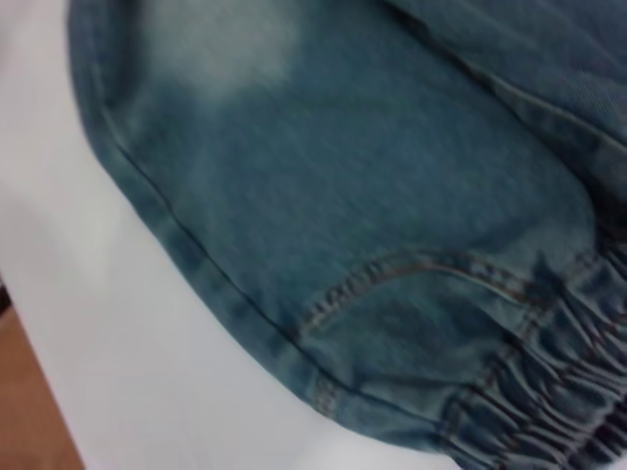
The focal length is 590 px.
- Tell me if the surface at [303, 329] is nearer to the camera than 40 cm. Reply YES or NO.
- YES
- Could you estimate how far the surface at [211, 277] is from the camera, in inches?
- About 12.2 in.
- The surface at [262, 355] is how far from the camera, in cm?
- 28.3 cm or so.
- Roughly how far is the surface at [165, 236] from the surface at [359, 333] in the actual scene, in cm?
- Around 12.7 cm.
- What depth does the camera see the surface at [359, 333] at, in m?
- Looks like 0.266 m.
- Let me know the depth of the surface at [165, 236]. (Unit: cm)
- 32.7 cm from the camera.
